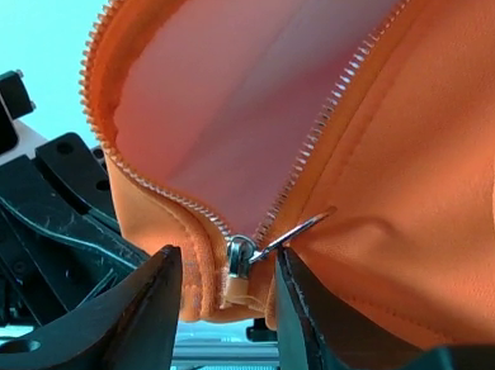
distance from fingertips to the slider at (240, 257) (cm) ... 0.7
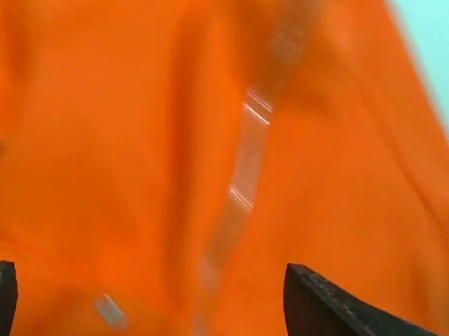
distance from fingertips to the zipper at (255, 161) (cm) ... 26.1
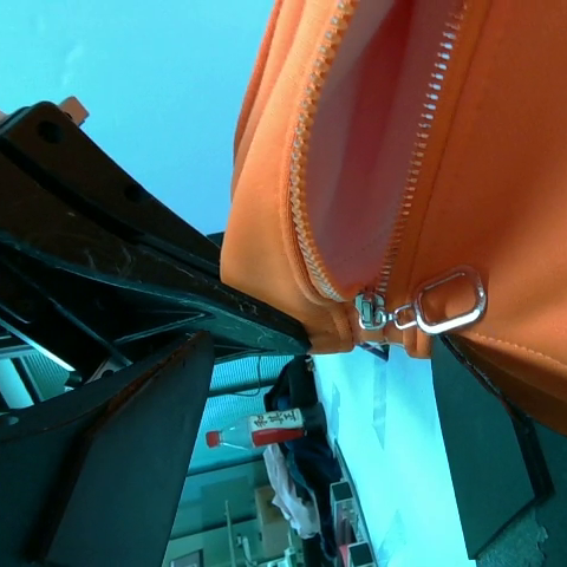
distance from fingertips to the zipper at (419, 165) (cm) ... 6.4
